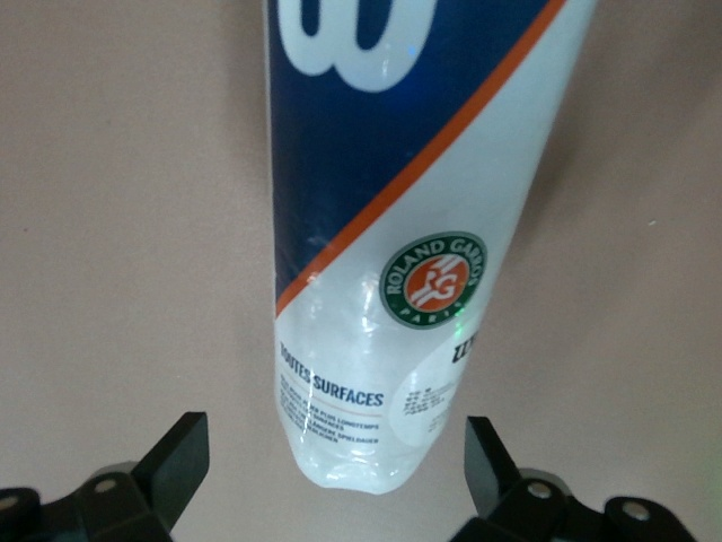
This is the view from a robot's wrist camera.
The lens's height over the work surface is 15.7 centimeters.
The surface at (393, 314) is 7.2 centimeters above the work surface.
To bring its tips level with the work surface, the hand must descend 6.4 centimeters.
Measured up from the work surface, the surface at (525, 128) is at 6.5 centimeters.
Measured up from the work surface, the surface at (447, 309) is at 6.8 centimeters.
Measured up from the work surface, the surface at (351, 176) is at 7.0 centimeters.
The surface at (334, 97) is 6.8 centimeters above the work surface.
